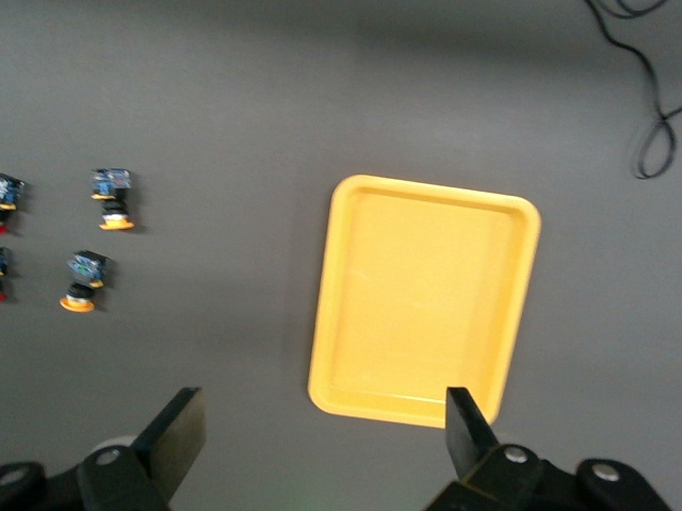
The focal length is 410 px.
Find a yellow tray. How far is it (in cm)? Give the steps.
Pixel: (425, 305)
Edges: (405, 423), (439, 186)
Span in the image = sqrt((439 - 405)**2 + (423 - 186)**2) = 239 px
True span ~ 33.5 cm
Distance from the camera = focal length * true span / span in the image = 410 * 33.5 / 239 = 57.5 cm
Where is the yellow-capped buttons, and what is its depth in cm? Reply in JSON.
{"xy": [79, 305], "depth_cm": 56.4}
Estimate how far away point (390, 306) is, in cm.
57.8
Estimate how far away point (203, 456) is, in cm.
63.6
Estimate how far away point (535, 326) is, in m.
0.580
